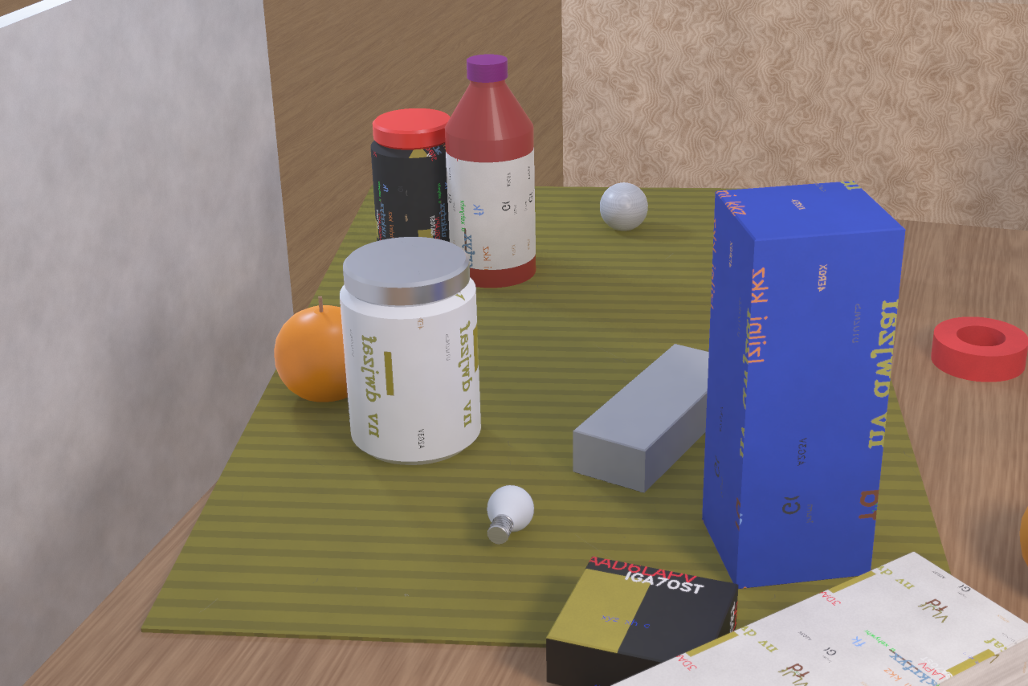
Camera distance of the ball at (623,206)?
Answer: 118.2 centimetres.
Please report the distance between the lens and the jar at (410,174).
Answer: 110.9 centimetres.
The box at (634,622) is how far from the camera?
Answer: 68.6 centimetres.
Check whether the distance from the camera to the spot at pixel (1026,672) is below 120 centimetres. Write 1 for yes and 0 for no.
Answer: 1
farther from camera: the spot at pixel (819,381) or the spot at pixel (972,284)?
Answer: The spot at pixel (972,284).
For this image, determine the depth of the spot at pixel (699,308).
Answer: 106.6 centimetres.
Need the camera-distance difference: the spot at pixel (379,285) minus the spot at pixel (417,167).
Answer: -28.4 centimetres.
